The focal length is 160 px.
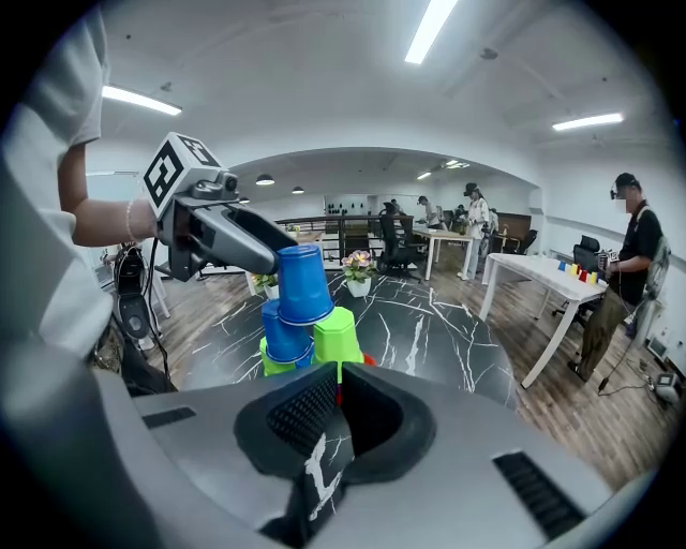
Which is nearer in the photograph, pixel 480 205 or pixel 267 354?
pixel 267 354

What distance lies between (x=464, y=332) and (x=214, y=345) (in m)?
0.638

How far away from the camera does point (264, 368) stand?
0.290 metres

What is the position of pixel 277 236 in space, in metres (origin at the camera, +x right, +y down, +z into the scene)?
(-0.085, -0.059, 0.199)

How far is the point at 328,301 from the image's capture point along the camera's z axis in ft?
0.611

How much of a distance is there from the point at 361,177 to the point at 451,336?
4523 millimetres

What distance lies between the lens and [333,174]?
12.144 ft

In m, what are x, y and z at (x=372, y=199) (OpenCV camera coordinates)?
(0.828, -2.258, 4.149)

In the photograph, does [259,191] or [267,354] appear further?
[259,191]

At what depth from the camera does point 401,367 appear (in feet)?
0.936

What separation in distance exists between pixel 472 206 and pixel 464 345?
292.6cm

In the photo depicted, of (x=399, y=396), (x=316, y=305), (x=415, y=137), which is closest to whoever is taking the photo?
(x=399, y=396)

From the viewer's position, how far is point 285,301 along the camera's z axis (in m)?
0.176

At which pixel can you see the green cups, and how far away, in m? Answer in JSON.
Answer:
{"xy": [339, 335], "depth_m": 0.167}

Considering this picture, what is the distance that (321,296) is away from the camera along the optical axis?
0.177 metres

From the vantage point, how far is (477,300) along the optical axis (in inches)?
70.25

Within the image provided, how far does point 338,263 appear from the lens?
3363mm

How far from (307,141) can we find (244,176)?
8.380 ft
